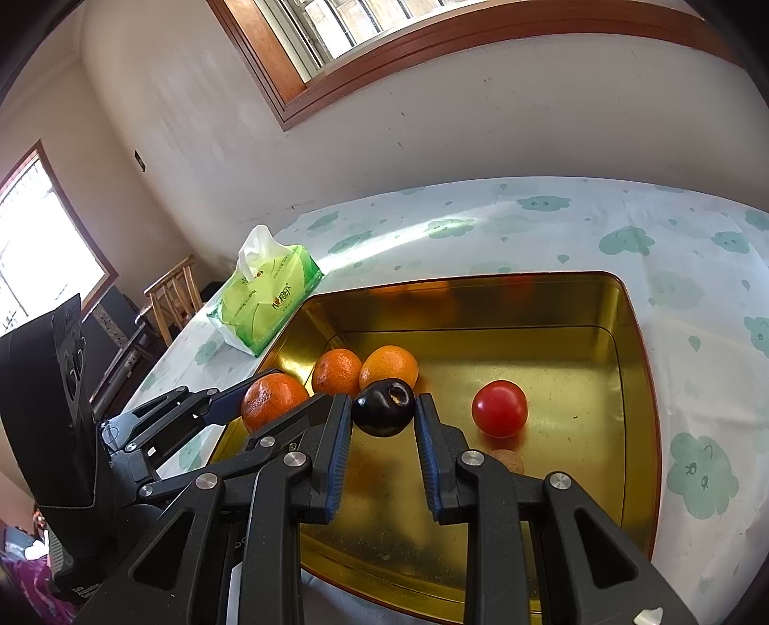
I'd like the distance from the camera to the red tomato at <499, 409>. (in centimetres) 13.8 cm
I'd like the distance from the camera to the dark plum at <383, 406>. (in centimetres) 11.1 cm
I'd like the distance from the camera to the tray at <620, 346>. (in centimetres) 13.3 cm
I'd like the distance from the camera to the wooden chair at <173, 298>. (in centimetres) 107.5 cm
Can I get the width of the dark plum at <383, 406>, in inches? 0.9 in
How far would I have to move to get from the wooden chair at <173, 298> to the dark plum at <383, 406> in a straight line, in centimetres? 135.1 cm
